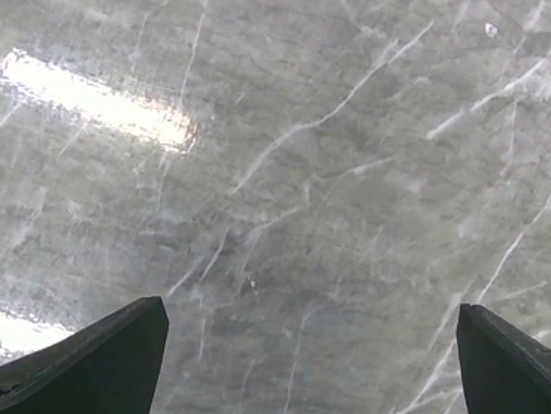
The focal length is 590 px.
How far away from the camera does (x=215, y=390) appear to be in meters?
0.28

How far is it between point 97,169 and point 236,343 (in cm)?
10.1

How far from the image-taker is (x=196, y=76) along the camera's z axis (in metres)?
0.27

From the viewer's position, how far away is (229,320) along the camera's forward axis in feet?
0.91

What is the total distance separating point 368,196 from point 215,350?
0.10 meters

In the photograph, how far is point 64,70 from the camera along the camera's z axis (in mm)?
259

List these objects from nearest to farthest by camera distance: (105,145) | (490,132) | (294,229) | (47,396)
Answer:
(47,396)
(105,145)
(294,229)
(490,132)

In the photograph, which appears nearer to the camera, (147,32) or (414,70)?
(147,32)

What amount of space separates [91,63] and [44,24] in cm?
2.3

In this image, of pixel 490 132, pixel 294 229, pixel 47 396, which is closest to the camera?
pixel 47 396

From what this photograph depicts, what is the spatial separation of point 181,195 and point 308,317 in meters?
0.09

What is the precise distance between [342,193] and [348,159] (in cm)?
1.7

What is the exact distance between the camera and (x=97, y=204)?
0.26 meters

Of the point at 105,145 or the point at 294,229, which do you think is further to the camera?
the point at 294,229

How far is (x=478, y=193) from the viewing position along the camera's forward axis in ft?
1.00

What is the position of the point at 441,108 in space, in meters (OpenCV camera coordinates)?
(0.085, -0.051, 0.297)

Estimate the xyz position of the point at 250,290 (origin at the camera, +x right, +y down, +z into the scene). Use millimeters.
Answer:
(-12, 40, 280)

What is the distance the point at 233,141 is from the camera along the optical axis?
0.903ft

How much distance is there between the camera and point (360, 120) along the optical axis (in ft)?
0.94

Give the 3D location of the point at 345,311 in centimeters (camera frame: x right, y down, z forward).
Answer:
(3.6, 5.3, 29.1)

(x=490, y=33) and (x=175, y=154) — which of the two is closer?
(x=175, y=154)

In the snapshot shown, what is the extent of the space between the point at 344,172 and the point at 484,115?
3.32 inches

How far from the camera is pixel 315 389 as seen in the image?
11.41 inches
